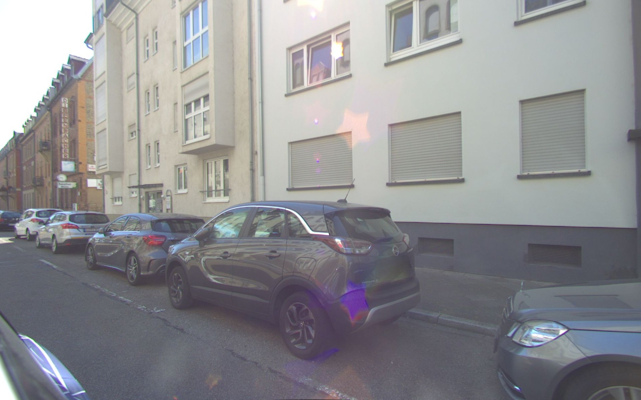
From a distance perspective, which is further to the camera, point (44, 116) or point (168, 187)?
point (44, 116)

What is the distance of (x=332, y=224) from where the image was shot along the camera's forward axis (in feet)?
10.7

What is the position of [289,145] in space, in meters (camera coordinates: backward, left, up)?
(-10.05, 0.78, 1.56)

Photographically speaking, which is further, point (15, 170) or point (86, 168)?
point (15, 170)

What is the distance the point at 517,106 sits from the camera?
6226mm

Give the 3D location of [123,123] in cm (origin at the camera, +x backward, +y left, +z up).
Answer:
(-1989, 1149, 436)

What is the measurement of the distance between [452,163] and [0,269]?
11.5 metres

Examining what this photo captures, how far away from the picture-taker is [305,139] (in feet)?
31.4

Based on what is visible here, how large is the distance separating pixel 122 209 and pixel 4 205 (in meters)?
65.8

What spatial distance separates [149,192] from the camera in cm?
1721

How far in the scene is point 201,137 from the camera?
39.3 feet

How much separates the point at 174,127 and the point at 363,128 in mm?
10442

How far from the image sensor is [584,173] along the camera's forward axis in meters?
5.55

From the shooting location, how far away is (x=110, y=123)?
19.4 meters

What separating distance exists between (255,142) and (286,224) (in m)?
7.82

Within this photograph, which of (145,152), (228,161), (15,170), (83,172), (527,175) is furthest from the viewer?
(15,170)

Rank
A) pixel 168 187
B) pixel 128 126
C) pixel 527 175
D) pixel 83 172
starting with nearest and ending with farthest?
pixel 527 175 < pixel 168 187 < pixel 128 126 < pixel 83 172

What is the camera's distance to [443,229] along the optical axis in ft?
23.2

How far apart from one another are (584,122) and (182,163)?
44.8ft

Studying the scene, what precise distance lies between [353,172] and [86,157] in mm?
27766

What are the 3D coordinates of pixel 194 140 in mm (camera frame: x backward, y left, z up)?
(-12490, 4549, 2142)

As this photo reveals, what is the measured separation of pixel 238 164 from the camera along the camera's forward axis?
11648mm

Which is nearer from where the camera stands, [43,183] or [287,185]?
[287,185]
